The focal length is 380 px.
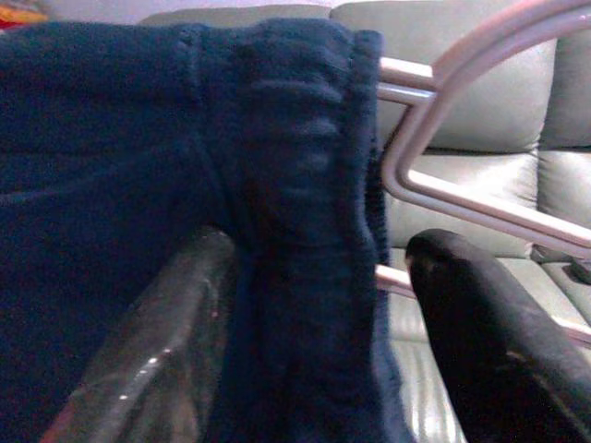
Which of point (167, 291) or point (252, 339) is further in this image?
point (252, 339)

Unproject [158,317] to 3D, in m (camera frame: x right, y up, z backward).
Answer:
(-0.023, -0.015, -0.061)

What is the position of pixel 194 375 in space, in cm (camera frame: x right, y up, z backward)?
(-1.7, -2.5, -6.2)

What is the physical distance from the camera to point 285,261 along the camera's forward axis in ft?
0.327

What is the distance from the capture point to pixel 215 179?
0.320ft

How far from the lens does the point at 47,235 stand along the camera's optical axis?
0.100 meters

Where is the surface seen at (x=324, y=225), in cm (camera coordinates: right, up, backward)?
(0.7, -0.1, -9.4)

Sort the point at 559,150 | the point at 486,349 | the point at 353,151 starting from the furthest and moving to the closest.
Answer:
1. the point at 559,150
2. the point at 353,151
3. the point at 486,349

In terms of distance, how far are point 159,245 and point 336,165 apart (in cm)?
5.2

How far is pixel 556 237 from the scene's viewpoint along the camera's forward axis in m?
0.118

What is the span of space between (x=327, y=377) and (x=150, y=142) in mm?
76

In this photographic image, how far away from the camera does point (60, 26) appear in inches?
3.63

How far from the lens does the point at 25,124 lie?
97 mm

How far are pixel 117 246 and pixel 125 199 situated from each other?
1.4 centimetres

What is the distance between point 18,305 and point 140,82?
0.072m

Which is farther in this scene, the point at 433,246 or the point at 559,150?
the point at 559,150

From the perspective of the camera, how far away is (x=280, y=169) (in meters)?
0.090

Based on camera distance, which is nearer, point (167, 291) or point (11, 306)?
point (167, 291)

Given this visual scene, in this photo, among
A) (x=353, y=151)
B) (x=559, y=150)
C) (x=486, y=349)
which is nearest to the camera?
(x=486, y=349)

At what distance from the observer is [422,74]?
9.3 cm

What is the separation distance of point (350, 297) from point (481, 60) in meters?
0.066

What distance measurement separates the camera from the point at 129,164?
9.4cm

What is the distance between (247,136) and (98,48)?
0.137 feet
